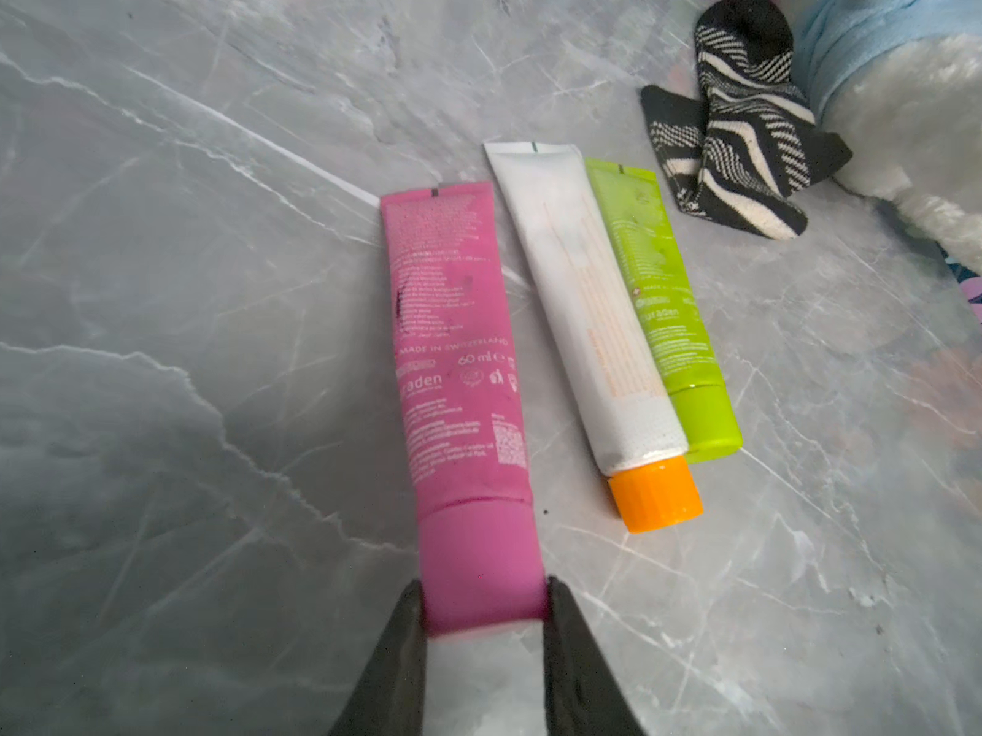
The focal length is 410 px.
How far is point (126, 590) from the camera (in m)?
0.104
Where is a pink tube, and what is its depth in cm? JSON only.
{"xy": [482, 565], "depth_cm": 9.1}
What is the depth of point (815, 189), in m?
0.311
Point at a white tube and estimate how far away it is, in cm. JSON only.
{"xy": [625, 407], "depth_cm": 14.7}
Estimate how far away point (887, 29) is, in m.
0.263
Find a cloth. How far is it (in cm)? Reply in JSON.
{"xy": [743, 149], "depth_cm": 25.2}
